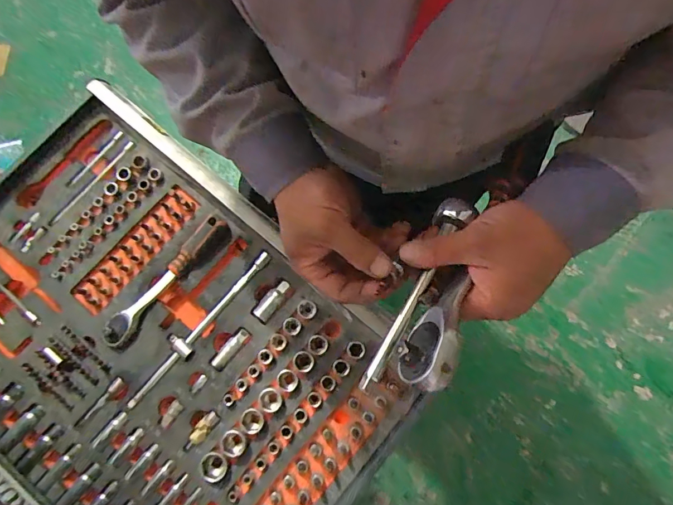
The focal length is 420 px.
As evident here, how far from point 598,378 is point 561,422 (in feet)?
0.588

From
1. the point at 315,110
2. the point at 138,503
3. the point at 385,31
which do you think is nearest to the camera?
the point at 385,31

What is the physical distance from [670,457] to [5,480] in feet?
5.195

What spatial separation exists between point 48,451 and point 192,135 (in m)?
0.424

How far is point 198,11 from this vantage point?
12.54 inches

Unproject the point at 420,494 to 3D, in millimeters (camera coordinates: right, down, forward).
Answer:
(237, 690, 1171)

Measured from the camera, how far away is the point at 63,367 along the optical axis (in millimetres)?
495

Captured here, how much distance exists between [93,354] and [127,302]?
75mm

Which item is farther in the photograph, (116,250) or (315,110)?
(116,250)

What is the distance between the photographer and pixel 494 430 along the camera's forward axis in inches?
47.38

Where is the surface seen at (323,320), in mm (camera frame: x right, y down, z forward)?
(-18, 84, 514)

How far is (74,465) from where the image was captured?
47.7 cm

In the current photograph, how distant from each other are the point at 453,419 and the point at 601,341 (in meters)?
0.529

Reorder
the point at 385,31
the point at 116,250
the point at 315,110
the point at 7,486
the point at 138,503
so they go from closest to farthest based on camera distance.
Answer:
the point at 385,31
the point at 315,110
the point at 7,486
the point at 138,503
the point at 116,250

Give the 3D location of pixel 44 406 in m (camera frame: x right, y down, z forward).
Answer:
(-0.356, 0.187, 0.492)

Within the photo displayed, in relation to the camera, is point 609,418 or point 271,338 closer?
point 271,338

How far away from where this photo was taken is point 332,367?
19.73 inches

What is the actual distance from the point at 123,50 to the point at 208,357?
4.244ft

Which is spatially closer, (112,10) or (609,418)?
(112,10)

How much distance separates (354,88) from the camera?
0.299 m

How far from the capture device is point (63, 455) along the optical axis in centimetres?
48.0

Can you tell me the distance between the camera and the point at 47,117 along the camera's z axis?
136.7 cm

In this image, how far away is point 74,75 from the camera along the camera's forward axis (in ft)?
4.702
